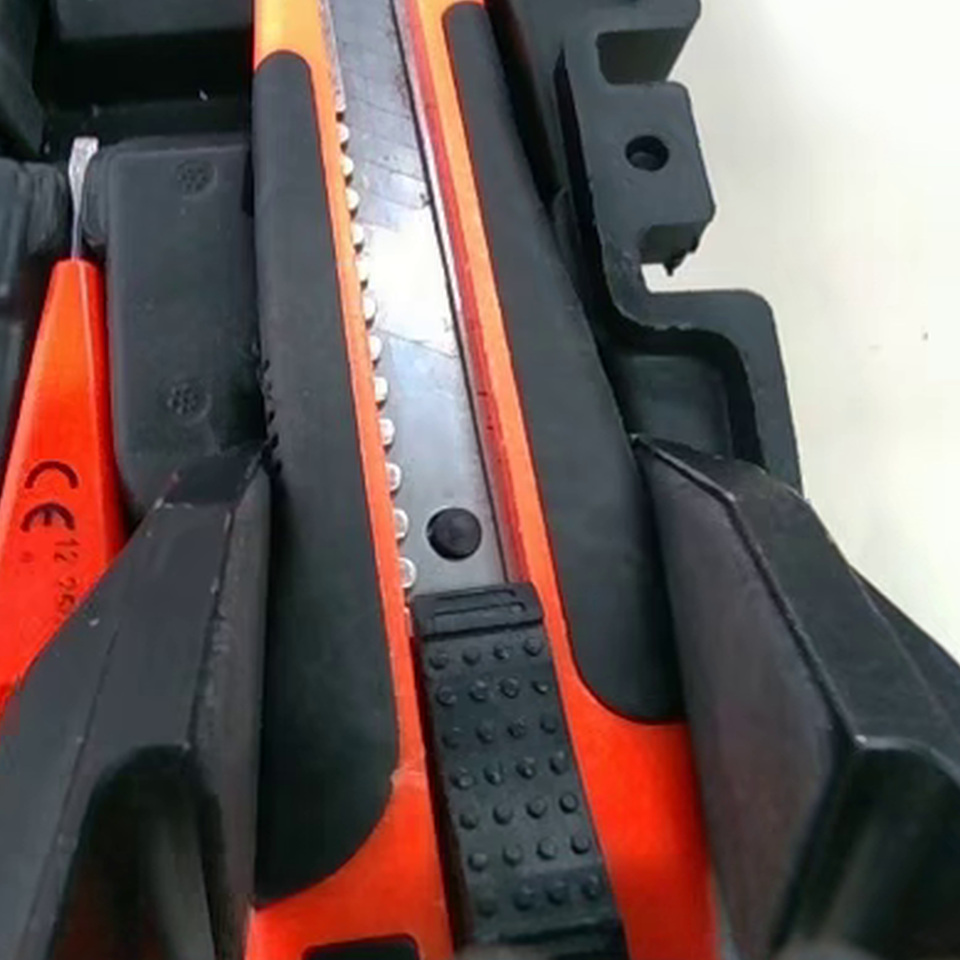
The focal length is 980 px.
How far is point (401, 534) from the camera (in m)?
0.10
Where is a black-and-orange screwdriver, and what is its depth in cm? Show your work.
Position in the image: (60, 531)
Endpoints: (4, 490), (120, 514)
Span in the image = sqrt((120 - 4)^2 + (514 - 490)^2) = 118 px
True span ≈ 1.3 cm
Depth = focal length * true span / span in the image = 980 * 1.3 / 118 = 10.8 cm
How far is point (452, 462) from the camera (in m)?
0.11
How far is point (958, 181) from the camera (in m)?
0.14
